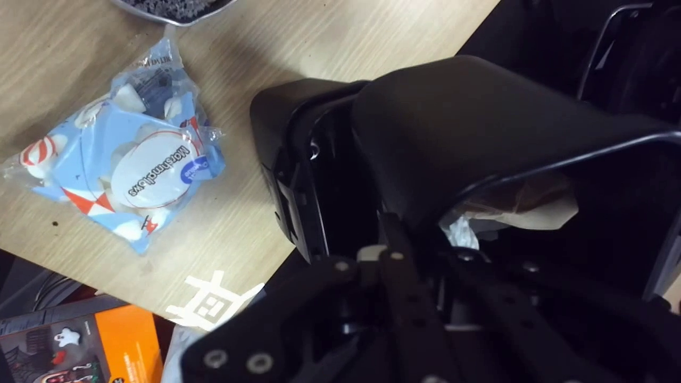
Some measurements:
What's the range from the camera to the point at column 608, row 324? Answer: 100 mm.
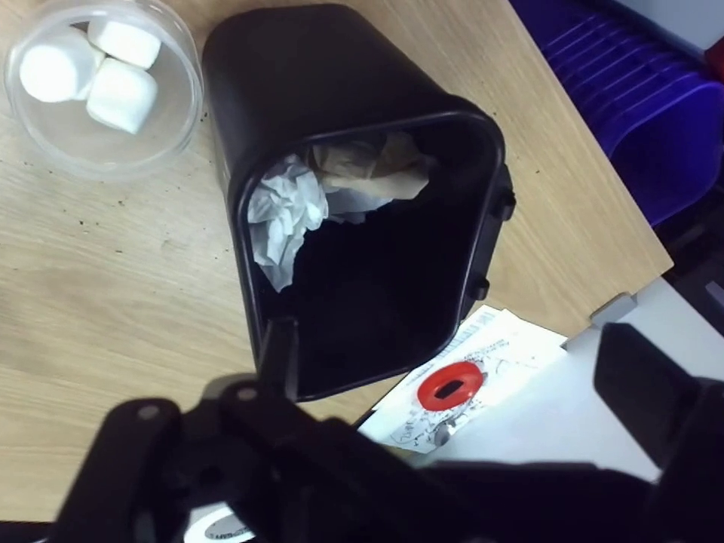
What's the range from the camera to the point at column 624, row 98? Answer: 865 mm.
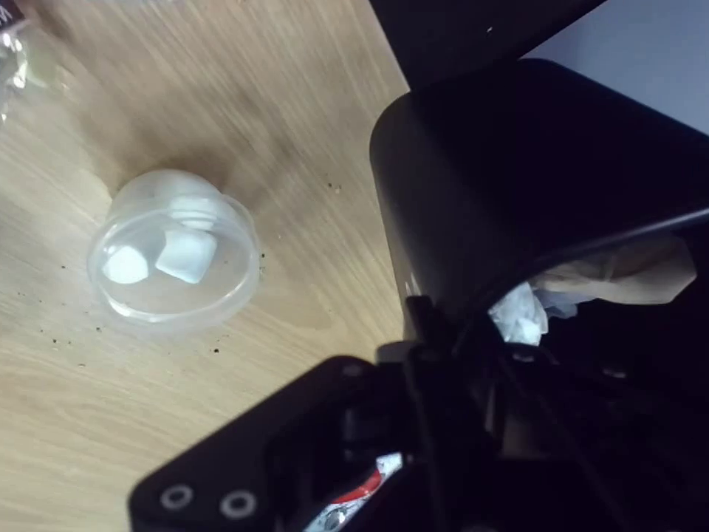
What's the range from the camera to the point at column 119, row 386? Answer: 466 mm.
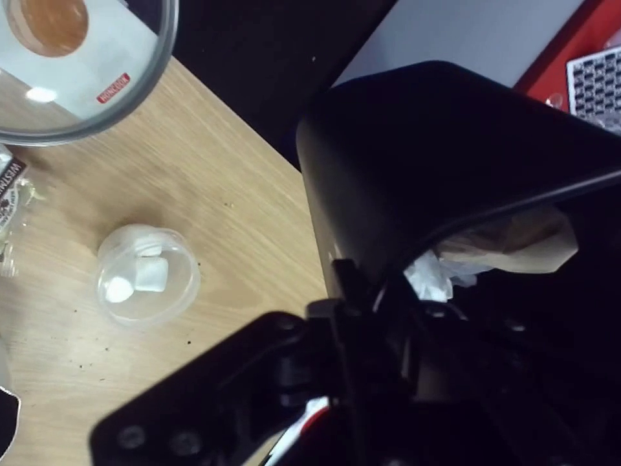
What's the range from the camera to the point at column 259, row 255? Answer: 567 mm.
